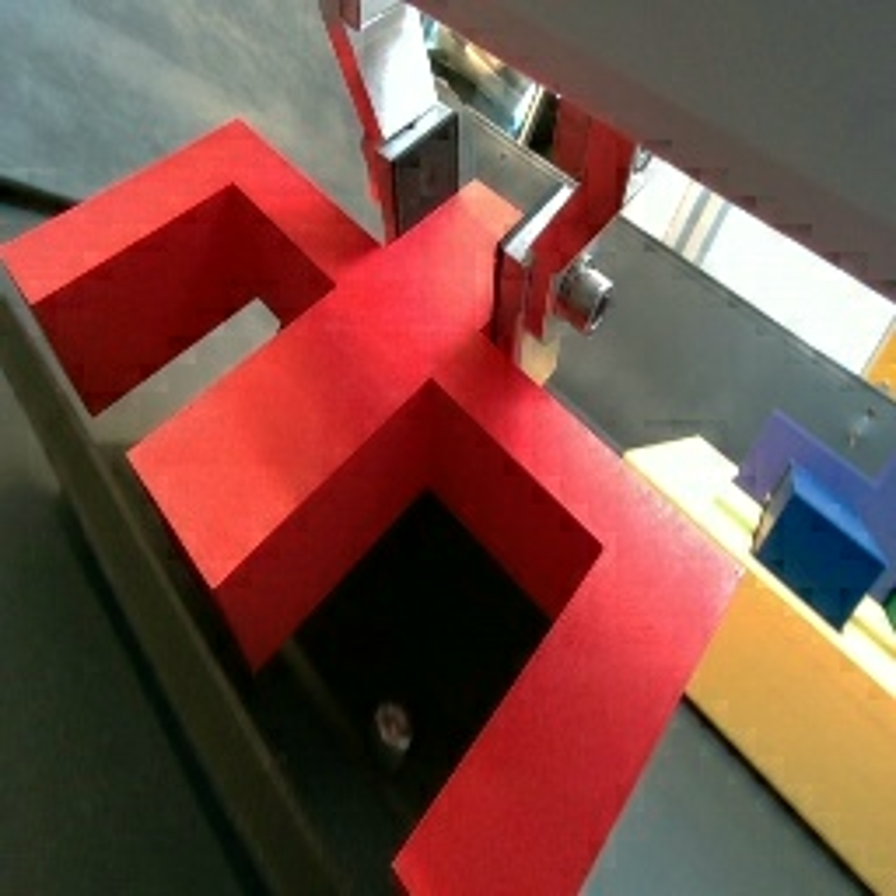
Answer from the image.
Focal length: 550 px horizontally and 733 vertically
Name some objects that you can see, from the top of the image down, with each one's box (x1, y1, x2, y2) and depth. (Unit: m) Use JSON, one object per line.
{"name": "yellow block", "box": [864, 322, 896, 399], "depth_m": 0.491}
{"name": "purple block", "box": [735, 413, 896, 602], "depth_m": 0.342}
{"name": "yellow block", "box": [626, 438, 896, 892], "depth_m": 0.210}
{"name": "blue block", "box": [752, 466, 886, 630], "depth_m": 0.222}

